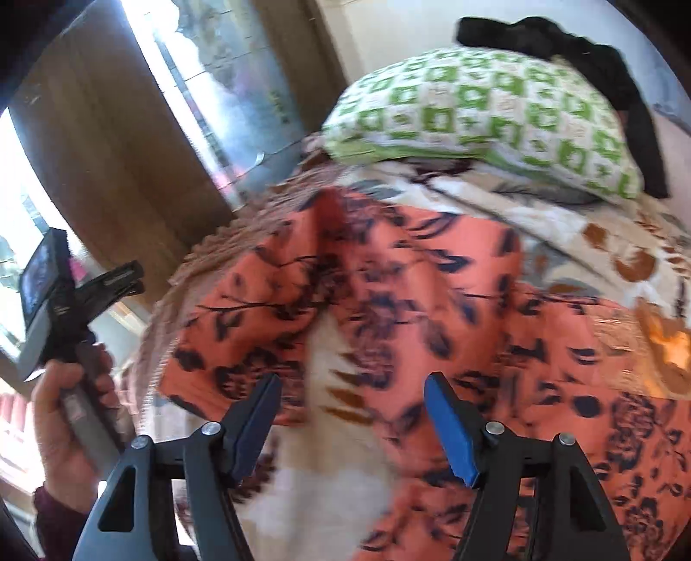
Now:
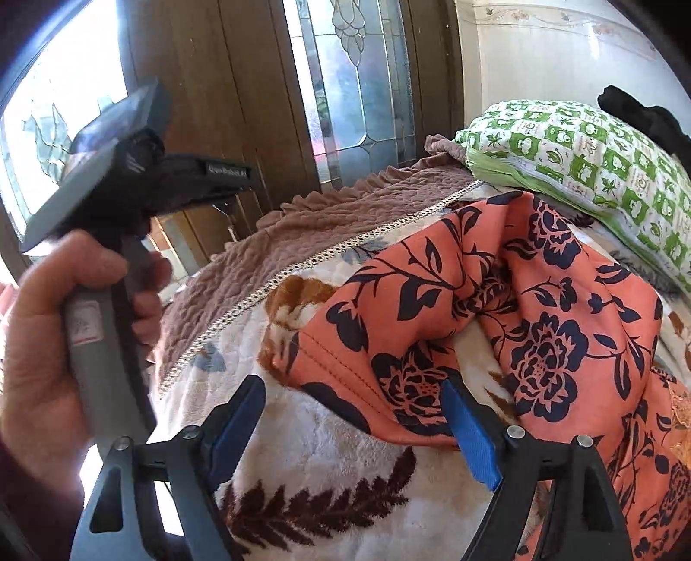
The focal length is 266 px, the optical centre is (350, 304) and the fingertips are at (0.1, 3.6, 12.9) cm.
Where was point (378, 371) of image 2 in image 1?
[220, 378]
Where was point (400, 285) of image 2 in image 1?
[214, 318]
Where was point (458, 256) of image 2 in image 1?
[265, 275]
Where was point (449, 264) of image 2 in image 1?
[255, 286]
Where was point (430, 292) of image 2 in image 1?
[237, 315]
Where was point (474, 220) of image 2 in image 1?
[288, 232]
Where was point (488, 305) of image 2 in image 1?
[334, 294]
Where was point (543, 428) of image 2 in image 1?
[377, 397]
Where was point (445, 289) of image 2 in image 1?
[250, 308]
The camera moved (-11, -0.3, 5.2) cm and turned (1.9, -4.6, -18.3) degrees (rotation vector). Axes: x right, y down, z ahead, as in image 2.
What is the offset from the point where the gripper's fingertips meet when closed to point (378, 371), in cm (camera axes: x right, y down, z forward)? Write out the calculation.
In image 1: (220, 378)
Lens distortion: too large to triangulate
Depth by eye ≈ 13.5 cm
Right of the camera = (x - centre x) * depth / focal length = (378 - 350) * 13.5 / 266 = 1.4 cm
Down from the camera = (y - centre y) * depth / focal length = (371 - 304) * 13.5 / 266 = 3.4 cm
Offset = (right, down, depth) - fingertips = (1.4, 3.4, 13.5) - (0.1, 3.6, 12.9) = (1.3, -0.2, 0.6) cm
Between the fingers? maybe
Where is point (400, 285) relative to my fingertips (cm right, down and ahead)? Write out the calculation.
In image 1: (214, 318)
Lens distortion: too large to triangulate
Depth by eye ≈ 14.4 cm
Right of the camera = (x - centre x) * depth / focal length = (400 - 350) * 14.4 / 266 = 2.7 cm
Down from the camera = (y - centre y) * depth / focal length = (285 - 304) * 14.4 / 266 = -1.0 cm
Offset = (right, down, depth) - fingertips = (2.7, -1.0, 14.4) - (0.1, 3.6, 12.9) = (2.6, -4.6, 1.5) cm
Between the fingers? no
